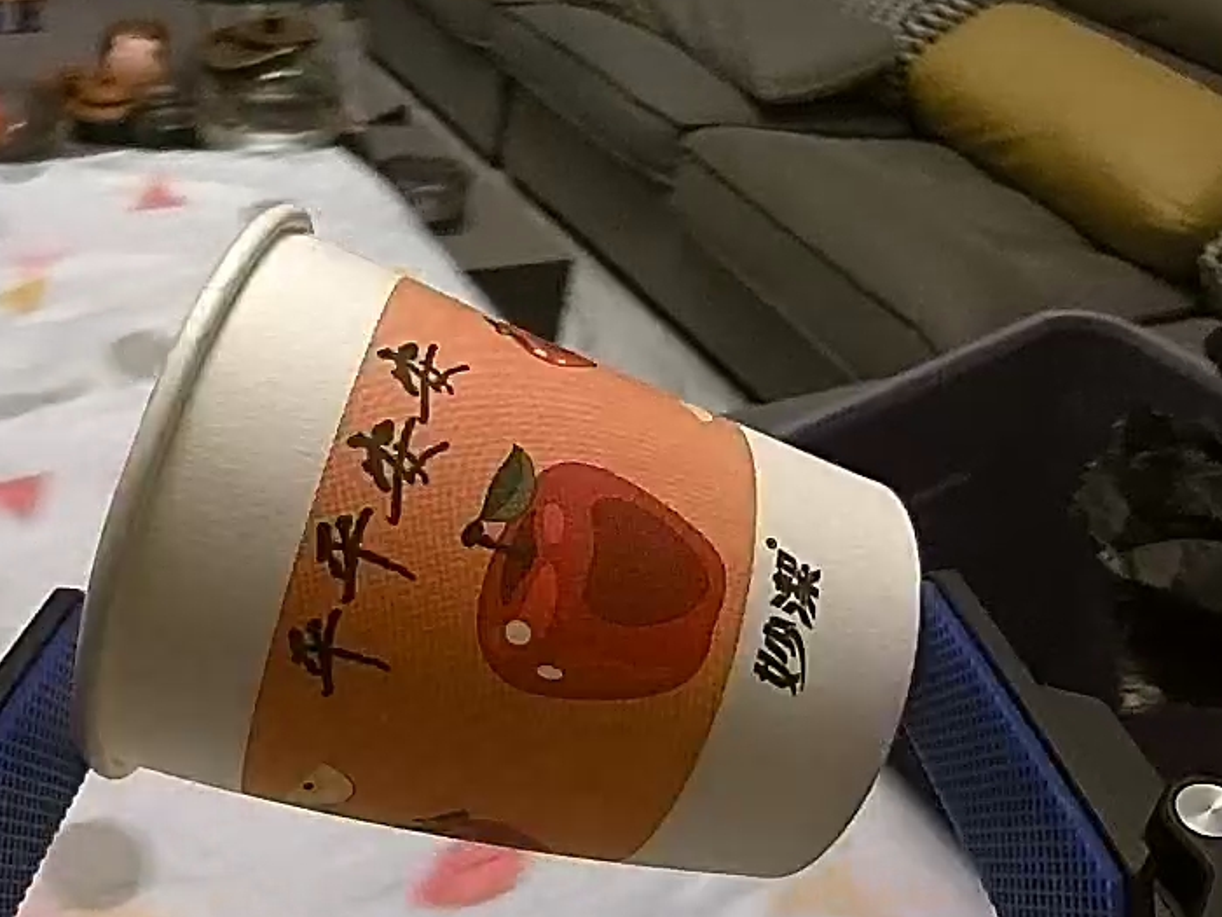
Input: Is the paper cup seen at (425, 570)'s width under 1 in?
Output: no
